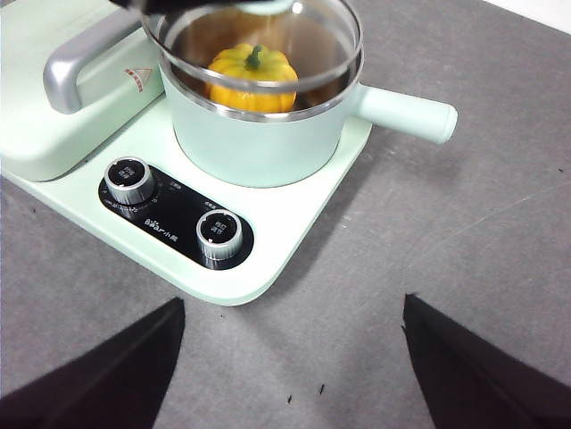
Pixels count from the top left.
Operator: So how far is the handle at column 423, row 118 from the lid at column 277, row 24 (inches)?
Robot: 6.0
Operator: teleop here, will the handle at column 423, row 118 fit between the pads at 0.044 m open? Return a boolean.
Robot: True
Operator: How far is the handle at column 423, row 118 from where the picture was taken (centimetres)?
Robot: 31.6
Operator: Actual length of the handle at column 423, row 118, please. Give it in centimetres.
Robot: 7.7
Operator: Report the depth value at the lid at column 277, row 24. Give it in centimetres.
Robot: 35.6
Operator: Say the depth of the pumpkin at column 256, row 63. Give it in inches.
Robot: 13.5
